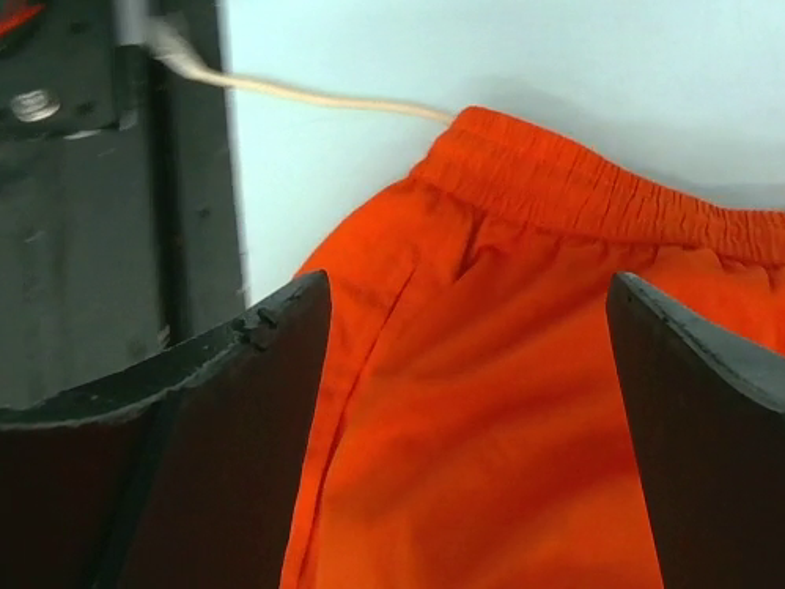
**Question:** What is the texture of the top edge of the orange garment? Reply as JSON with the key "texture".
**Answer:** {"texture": "gathered and wrinkled"}

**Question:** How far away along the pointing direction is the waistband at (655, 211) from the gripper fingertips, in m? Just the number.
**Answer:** 0.097

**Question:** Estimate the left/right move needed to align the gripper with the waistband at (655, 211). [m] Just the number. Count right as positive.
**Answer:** 0.084

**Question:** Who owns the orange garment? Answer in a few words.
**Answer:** Can't tell from the photo.

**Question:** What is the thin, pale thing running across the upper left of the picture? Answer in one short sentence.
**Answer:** It is a thin, cream-coloured cord or string.

